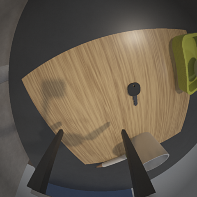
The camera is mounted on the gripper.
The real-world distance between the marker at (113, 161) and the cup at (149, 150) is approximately 14 centimeters.
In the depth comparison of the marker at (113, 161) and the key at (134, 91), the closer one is the key.
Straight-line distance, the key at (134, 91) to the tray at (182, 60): 11 centimeters.
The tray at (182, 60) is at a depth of 10 centimeters.
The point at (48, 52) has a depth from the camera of 11 centimeters.
